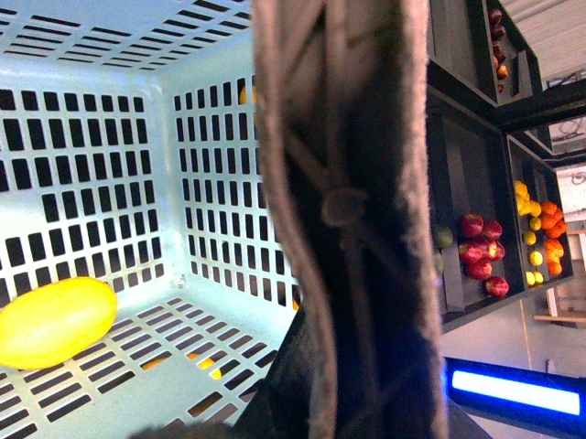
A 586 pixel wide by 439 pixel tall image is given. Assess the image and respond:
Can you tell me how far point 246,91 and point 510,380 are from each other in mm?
362

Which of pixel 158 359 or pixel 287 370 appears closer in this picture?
pixel 287 370

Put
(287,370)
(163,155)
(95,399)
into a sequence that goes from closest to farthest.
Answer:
(287,370) → (95,399) → (163,155)

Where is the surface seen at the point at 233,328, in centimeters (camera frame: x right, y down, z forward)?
(-4.8, 8.5, 29.9)

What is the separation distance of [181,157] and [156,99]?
5.4 cm

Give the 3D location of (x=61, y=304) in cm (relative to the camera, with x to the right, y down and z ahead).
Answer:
(-15.9, 5.5, 25.0)

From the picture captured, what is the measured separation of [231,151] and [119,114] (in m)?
0.098

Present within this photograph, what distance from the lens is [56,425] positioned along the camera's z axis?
0.692 ft

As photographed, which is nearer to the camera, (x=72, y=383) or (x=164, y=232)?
(x=72, y=383)

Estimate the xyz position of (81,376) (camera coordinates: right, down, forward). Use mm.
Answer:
(-142, 103, 245)

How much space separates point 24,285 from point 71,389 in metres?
0.087

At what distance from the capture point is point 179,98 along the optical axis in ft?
1.023

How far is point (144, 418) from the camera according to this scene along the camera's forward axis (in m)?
0.219

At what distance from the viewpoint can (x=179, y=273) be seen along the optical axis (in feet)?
1.165

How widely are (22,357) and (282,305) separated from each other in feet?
0.588

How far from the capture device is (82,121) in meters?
0.277

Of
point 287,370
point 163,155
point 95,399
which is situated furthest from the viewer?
point 163,155

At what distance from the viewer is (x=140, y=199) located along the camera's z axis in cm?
31.8

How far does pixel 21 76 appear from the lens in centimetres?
24.5

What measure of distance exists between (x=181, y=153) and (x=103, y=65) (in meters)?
0.091

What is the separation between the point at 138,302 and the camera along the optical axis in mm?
326

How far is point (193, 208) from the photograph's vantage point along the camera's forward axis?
1.066 feet
